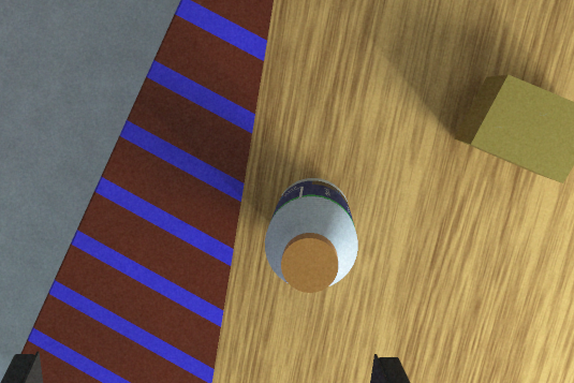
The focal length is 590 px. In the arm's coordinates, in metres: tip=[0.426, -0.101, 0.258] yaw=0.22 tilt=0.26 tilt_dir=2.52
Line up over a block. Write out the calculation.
Block: at (528, 127)
Going straight down, the gripper lands at: (275, 201)
Gap right in the picture ≈ 0.156 m
Gap up in the picture ≈ 0.061 m
Picture right, in the arm's axes = (cos(yaw), sin(yaw)) = (cos(0.22), sin(0.22)) = (0.976, 0.218)
Picture up, in the arm's axes = (-sin(yaw), cos(yaw)) = (-0.218, 0.976)
Move = gap right · picture right + gap up · picture up = 0.156 · (0.976, 0.218) + 0.061 · (-0.218, 0.976) = (0.139, 0.094) m
Target = tip + move = (0.426, -0.101) + (0.139, 0.094) = (0.565, -0.007) m
Length of the move = √(0.139² + 0.094²) = 0.168 m
Lined up already (within 0.02 m)? 0.168 ≥ 0.02, so no
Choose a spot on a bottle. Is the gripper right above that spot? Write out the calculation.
Bottle: at (311, 236)
Going straight down, the gripper lands at: (275, 201)
Gap right in the picture ≈ 0.028 m
Gap up in the picture ≈ 0.006 m, ignoring height (the point only appears below the landing spot because of the viewpoint)
Picture right, in the arm's axes = (cos(yaw), sin(yaw)) = (cos(0.22), sin(0.22)) = (0.976, 0.218)
Picture up, in the arm's axes = (-sin(yaw), cos(yaw)) = (-0.218, 0.976)
Move = gap right · picture right + gap up · picture up = 0.028 · (0.976, 0.218) + 0.006 · (-0.218, 0.976) = (0.026, 0.012) m
Target = tip + move = (0.426, -0.101) + (0.026, 0.012) = (0.452, -0.089) m
Length of the move = √(0.026² + 0.012²) = 0.029 m
Lined up (within 0.02 m)? 0.029 ≥ 0.02, so no
